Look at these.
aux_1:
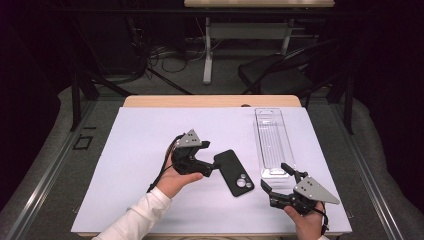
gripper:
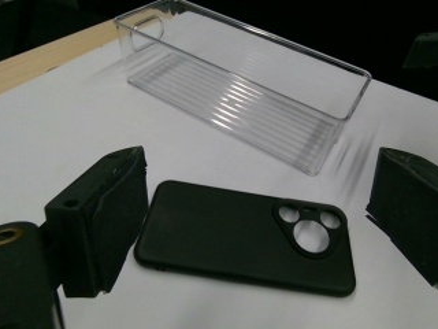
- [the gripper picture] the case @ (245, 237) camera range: 23.0 cm
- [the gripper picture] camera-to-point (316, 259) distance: 22.1 cm
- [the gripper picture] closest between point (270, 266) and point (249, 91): point (270, 266)
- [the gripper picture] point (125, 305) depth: 20.4 cm
